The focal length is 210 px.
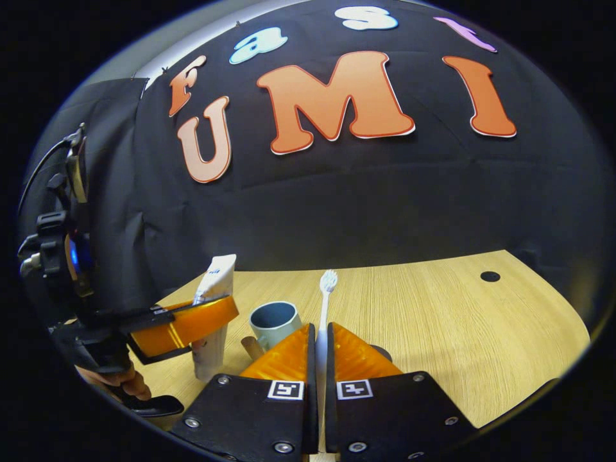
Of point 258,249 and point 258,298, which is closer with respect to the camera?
point 258,298

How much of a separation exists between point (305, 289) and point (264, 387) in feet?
1.412

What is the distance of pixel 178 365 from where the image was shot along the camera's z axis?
23.5 cm

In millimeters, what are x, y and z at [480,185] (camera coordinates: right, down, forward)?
(418, -132, 360)

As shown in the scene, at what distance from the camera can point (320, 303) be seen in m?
0.414

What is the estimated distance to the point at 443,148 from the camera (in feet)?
1.185

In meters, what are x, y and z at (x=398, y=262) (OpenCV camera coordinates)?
(0.245, 0.098, 0.516)

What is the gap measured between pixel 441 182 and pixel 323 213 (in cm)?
30.9

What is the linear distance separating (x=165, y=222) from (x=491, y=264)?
107.7 centimetres

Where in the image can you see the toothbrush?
(325, 301)

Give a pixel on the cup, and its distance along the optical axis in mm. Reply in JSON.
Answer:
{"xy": [274, 321], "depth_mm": 276}

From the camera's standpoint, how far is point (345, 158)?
44.9 cm

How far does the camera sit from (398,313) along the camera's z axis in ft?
1.065

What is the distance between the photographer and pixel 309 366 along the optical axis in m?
0.087

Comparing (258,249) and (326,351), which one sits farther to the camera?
(258,249)

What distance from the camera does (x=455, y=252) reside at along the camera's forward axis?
1.489 feet

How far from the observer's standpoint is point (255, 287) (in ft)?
1.754

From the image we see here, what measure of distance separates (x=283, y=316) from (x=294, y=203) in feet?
1.130

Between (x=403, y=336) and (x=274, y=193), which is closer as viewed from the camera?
(x=403, y=336)
